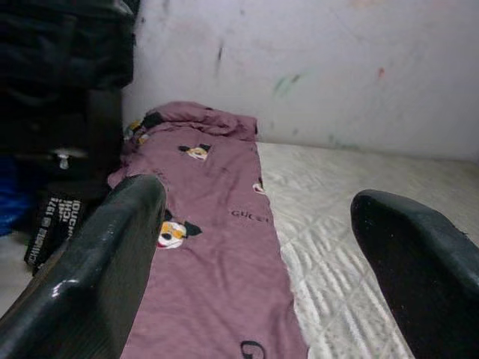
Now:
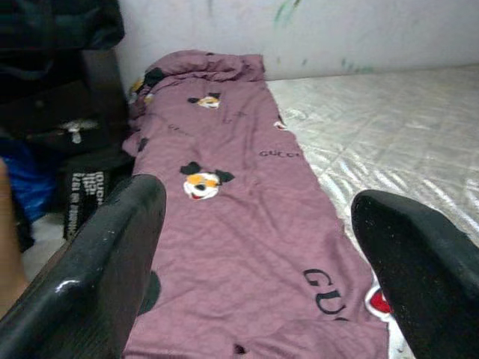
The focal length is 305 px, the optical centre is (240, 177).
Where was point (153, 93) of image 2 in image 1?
[148, 134]
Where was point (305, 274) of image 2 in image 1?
[242, 346]
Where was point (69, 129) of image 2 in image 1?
[59, 155]
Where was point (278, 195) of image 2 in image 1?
[237, 258]
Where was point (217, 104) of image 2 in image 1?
[205, 156]
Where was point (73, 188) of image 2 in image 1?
[47, 212]
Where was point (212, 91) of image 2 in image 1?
[203, 143]
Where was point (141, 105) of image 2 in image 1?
[134, 143]
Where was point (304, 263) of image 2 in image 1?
[244, 333]
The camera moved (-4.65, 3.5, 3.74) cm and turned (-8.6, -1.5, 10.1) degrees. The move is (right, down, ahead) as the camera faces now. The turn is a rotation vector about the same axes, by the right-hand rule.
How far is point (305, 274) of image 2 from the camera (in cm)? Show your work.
Same point in image 1: (242, 346)
Lens distortion: small
Without the rotation = (242, 346) rotated by (8.6, 1.5, -10.1) degrees = (273, 287)
Parallax in x = 273 - 305 = -32 px
Pixels from centre = 273 - 240 = 33 px
Depth = (focal length * move right - pixels from centre * move ahead) / parallax = (305 * (-4.65) - 33 * 3.74) / (-32) = (-1418.25 - 123.42) / (-32) = -1541.67 / (-32) = 48.2 cm
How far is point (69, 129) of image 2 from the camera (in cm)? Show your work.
Same point in image 1: (59, 155)
Lens distortion: small
Without the rotation = (59, 155) rotated by (8.6, 1.5, -10.1) degrees = (62, 141)
Parallax in y = 141 - 129 = 12 px
Pixels from centre = 141 - 177 = -36 px
Depth = (focal length * move down - pixels from centre * move ahead) / parallax = (305 * 3.5 - (-36) * 3.74) / 12 = (1067.5 - (-134.64)) / 12 = 1202.14 / 12 = 100.2 cm
